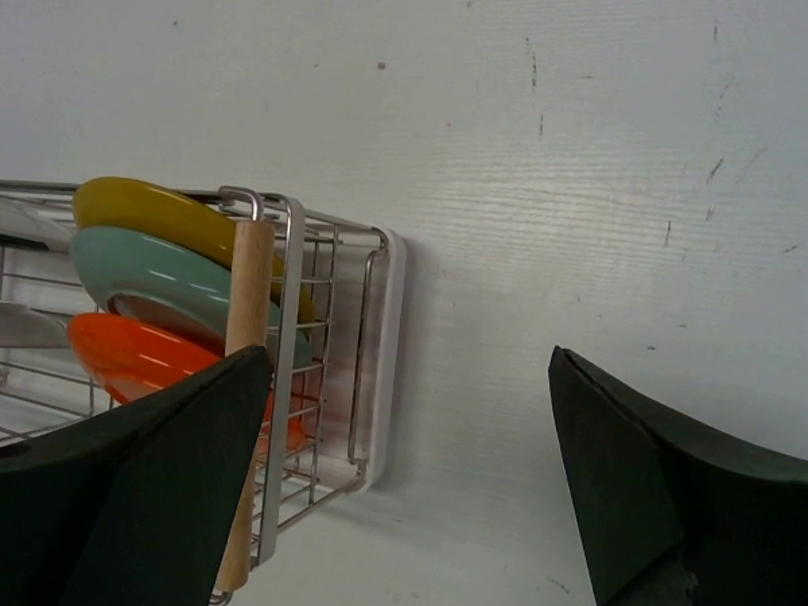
Q: To get the wooden handle at (256, 234) over to the yellow plate at (127, 204), would it have to go right or left in the image?
A: left
Q: Taking the wooden handle at (256, 234) as the reference point, is the white plate at (24, 228) to the right or to the left in the picture?
A: left
Q: relative to the camera, is the white plate at (24, 228) farther or closer than the wooden handle at (256, 234)?
A: farther
Q: Does a 20 cm forward stroke of the gripper leave the fingertips short of the yellow plate at (127, 204)? Yes or no?
A: no
